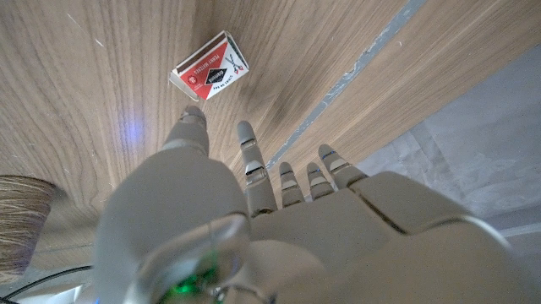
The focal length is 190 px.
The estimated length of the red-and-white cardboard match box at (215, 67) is 69 mm.
